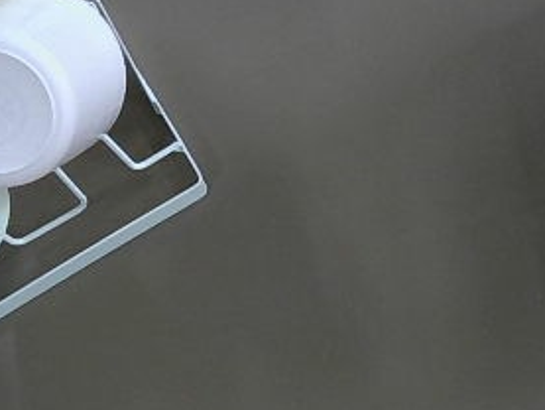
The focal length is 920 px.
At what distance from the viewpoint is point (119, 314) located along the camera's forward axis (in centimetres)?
45.4

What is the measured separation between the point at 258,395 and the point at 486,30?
0.221 m

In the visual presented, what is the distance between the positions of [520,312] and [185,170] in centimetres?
18.1

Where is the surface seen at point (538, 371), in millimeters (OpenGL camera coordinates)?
(121, -76, -418)

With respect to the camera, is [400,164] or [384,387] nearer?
[384,387]

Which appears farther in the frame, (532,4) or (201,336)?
(532,4)

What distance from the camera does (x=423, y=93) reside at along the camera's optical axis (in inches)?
18.74

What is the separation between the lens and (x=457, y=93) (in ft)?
1.553

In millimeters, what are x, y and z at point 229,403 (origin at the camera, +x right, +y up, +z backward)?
(-21, -94, -431)

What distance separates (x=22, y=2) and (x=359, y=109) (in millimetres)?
188

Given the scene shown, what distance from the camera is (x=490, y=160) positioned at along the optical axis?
458mm

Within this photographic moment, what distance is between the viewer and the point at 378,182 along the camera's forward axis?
46.1 cm

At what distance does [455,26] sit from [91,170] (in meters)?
0.204

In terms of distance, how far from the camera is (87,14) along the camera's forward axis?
0.374m

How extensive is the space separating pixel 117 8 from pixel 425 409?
10.87 inches

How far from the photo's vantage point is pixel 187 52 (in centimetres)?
50.4

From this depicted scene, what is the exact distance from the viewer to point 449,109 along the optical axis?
0.471m

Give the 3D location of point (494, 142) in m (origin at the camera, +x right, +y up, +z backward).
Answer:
(0.110, 0.030, -0.461)

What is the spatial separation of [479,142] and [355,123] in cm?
6.3

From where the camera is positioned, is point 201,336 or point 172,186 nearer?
point 201,336

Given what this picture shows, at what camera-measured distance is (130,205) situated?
47.3 centimetres
